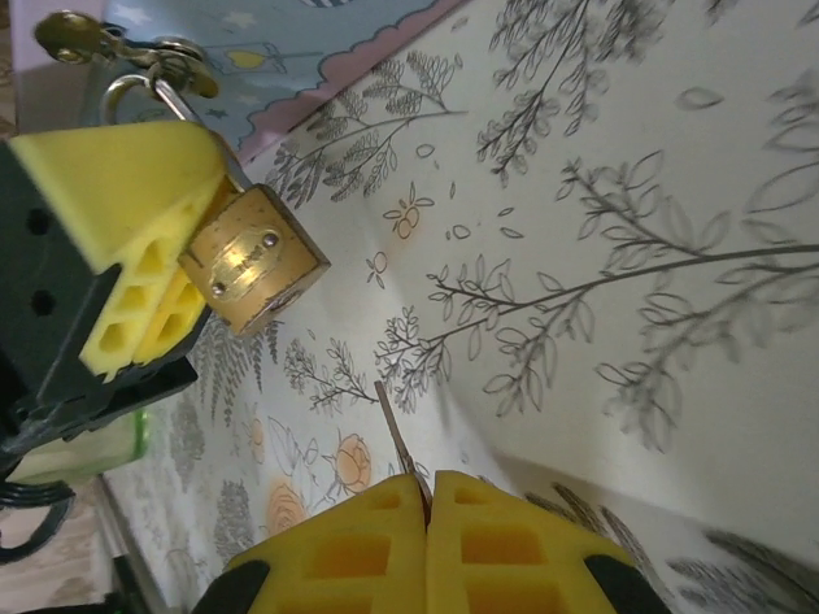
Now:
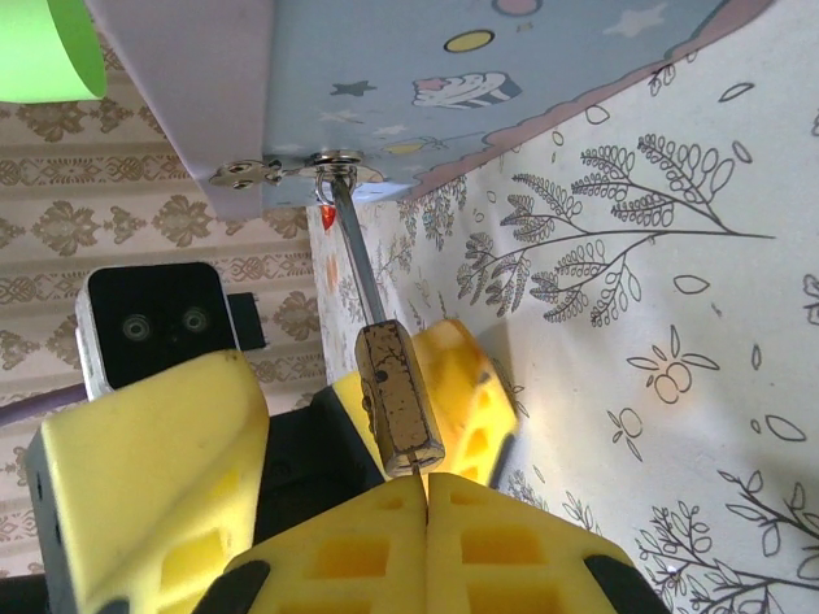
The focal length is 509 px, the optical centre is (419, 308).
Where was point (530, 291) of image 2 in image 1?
[323, 181]
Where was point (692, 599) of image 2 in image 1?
[404, 376]
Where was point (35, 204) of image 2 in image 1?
out of view
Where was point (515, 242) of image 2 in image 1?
[317, 142]
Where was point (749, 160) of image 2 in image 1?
[461, 65]
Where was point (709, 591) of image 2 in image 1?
[414, 364]
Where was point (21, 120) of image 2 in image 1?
out of view
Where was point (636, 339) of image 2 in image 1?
[390, 198]
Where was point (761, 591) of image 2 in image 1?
[441, 346]
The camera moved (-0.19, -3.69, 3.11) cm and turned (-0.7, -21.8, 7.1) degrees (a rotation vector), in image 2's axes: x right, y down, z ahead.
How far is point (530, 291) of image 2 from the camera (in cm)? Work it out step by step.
Match in image 1: (323, 181)
Lens distortion: small
Corrected for the turn = (323, 181) rotated by (0.7, 21.8, -7.1) degrees = (503, 176)
Shift in y = 176 - 291 = -115 px
Pixels from centre = 176 - 308 = -132 px
Depth = (focal length · move down - pixels from centre · move ahead) / shift = (509 · (-3.69) - (-132) · 3.11) / (-115) = (-1878.21 - (-410.52)) / (-115) = -1467.69 / (-115) = 12.8 cm
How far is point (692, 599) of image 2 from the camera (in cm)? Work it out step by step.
Match in image 1: (404, 376)
Lens distortion: small
Corrected for the turn = (404, 376) rotated by (0.7, 21.8, -7.1) degrees = (614, 363)
Shift in y = 363 - 599 = -236 px
Pixels from centre = 363 - 308 = 55 px
Depth = (focal length · move down - pixels from centre · move ahead) / shift = (509 · (-3.69) - 55 · 3.11) / (-236) = (-1878.21 - 171.05) / (-236) = -2049.26 / (-236) = 8.7 cm
